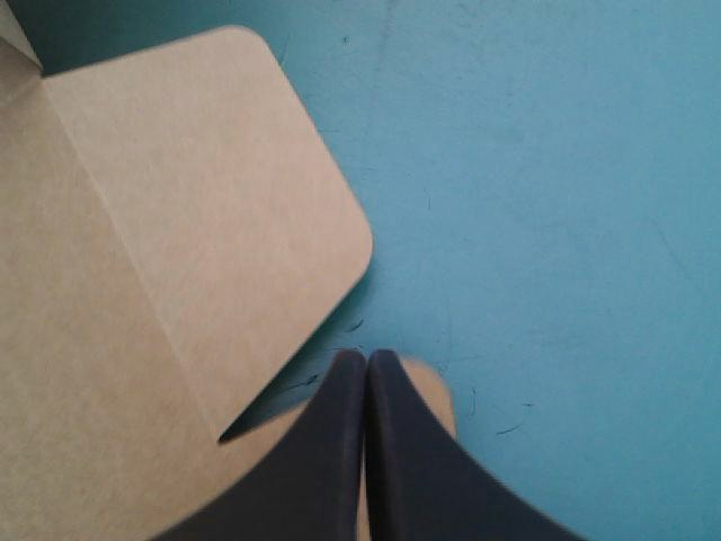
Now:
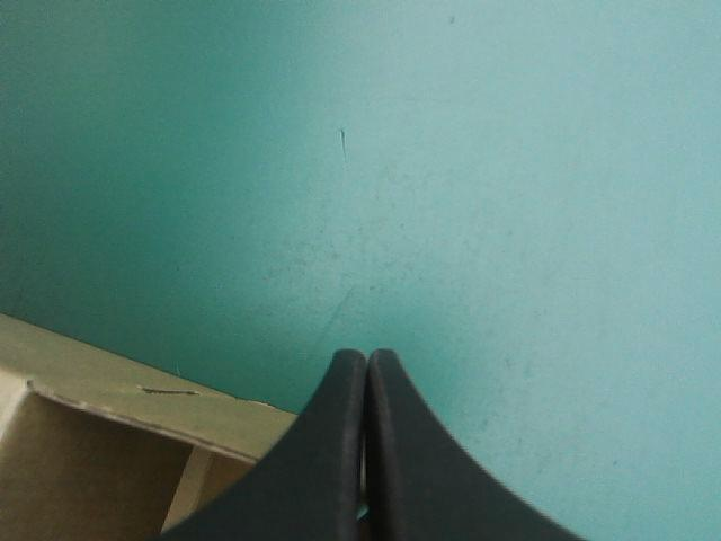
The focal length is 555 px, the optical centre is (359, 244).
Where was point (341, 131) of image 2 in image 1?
out of view
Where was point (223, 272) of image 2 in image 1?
out of view
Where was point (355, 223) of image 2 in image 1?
out of view
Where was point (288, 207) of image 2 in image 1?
out of view
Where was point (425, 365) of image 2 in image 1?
out of view
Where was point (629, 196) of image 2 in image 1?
out of view
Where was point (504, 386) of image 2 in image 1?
out of view
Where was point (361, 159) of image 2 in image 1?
out of view
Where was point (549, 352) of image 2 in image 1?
out of view
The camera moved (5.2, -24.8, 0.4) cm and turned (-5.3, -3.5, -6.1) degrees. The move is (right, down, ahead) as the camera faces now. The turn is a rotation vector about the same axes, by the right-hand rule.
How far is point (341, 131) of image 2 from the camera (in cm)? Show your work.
Match in image 1: out of view, so can't triangulate
Estimated depth ≈ 31.1 cm
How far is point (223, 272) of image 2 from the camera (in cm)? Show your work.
Match in image 1: out of view, so can't triangulate
Estimated depth ≈ 30.4 cm
